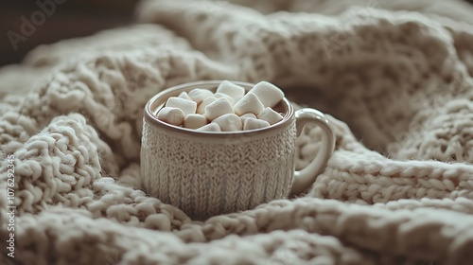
What is the longest measurement of the mug handle? A rough figure will do. Answer in a sentence.
I'd put the mug handle at 54 millimeters.
Looking at the picture, what's the actual width of the mug handle? A rough figure will do. Tell me briefly.
About 26 millimeters.
Determine the length of the pile of marshmallows. A rough figure will do. Answer in a sentence.
I'd guess 80 millimeters.
